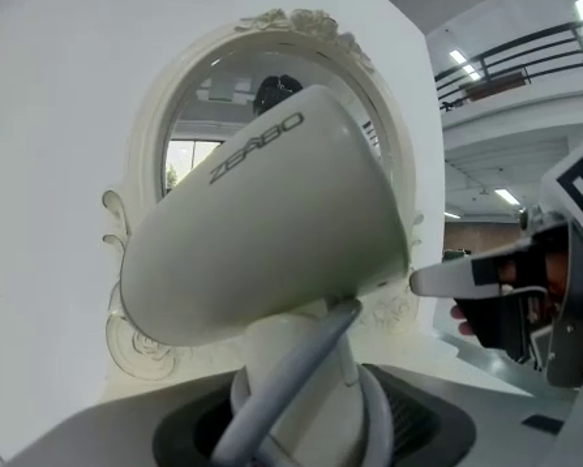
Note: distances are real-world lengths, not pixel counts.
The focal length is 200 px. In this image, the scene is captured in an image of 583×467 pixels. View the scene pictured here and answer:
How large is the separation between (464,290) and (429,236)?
450 millimetres

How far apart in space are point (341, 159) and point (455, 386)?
0.100m

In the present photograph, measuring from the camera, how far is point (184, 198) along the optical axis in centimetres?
7.9

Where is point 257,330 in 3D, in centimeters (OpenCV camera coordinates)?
(-1.6, 4.3, 8.1)

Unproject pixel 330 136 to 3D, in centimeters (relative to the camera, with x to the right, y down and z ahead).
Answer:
(1.2, -3.1, 5.9)

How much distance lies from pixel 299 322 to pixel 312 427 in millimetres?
44

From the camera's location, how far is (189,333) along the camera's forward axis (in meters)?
0.094

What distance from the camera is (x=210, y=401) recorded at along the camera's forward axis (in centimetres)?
5.8

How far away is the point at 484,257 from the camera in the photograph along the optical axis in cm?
10.1

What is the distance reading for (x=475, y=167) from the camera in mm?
2410

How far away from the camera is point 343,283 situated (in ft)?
0.240

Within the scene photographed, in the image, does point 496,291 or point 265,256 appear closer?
point 265,256

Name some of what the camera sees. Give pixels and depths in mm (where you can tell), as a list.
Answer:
- barrel (266, 221): 67 mm
- grey cord (291, 388)

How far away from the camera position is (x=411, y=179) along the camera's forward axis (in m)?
0.398

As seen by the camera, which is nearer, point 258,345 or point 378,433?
point 378,433

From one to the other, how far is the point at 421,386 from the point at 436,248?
0.590 metres

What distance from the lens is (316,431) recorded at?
53 millimetres
